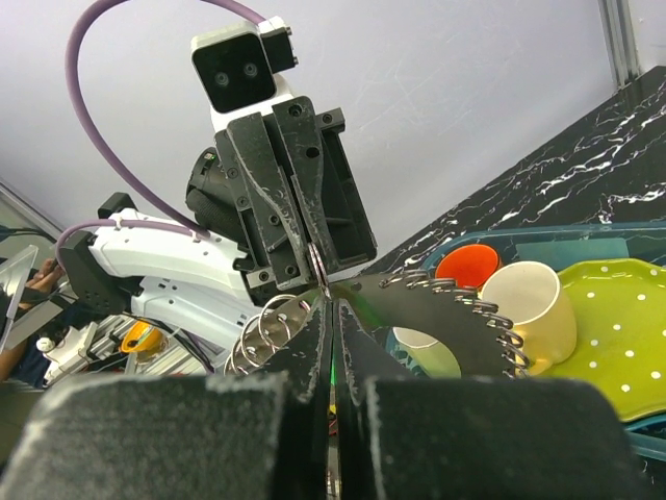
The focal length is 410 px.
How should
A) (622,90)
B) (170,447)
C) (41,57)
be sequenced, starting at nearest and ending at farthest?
(170,447)
(41,57)
(622,90)

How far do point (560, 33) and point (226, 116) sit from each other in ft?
2.451

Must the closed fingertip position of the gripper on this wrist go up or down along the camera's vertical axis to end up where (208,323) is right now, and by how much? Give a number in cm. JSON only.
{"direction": "down", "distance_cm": 6.4}

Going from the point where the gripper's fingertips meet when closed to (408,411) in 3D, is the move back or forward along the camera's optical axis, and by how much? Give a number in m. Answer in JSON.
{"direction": "back", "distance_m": 0.116}

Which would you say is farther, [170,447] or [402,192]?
[402,192]

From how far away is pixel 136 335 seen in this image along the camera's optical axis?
1.081 m

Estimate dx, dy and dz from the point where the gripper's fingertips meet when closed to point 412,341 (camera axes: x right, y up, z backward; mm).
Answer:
(87, -79, -314)

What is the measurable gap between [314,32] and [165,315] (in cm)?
48.0

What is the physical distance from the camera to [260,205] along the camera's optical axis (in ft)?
0.667

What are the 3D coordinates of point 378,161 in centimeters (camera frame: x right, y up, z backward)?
(7.8, 17.5, -77.2)

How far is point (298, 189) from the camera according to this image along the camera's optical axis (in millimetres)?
191

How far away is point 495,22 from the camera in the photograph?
0.697m

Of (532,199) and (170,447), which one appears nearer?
(170,447)

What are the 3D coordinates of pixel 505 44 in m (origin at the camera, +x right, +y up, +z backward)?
(0.299, 0.374, -0.719)

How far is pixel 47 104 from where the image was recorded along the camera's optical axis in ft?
1.954

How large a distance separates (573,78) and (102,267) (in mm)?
869

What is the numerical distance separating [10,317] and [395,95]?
68.3cm

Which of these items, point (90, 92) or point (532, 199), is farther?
point (532, 199)

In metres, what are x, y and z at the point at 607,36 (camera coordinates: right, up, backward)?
(0.504, 0.406, -0.752)

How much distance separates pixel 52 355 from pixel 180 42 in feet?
3.647

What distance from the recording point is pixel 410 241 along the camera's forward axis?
779mm

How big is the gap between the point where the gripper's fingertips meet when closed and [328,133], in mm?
128

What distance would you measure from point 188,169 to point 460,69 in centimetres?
50.8

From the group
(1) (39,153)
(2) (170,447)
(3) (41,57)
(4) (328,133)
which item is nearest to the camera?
(2) (170,447)

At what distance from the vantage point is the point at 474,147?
2.636 feet

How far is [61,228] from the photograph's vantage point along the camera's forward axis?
0.689m

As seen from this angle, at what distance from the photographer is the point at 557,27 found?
0.726m
